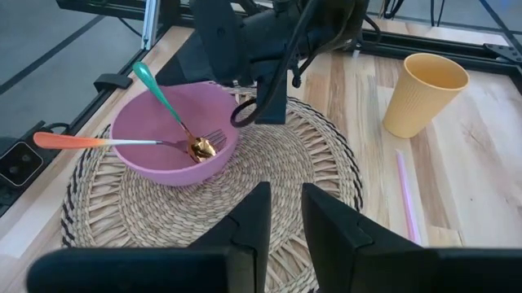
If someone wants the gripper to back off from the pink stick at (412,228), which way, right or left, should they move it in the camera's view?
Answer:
left
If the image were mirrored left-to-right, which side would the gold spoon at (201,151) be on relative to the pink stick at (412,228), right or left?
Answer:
right
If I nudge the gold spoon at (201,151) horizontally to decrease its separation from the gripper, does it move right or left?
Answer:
right
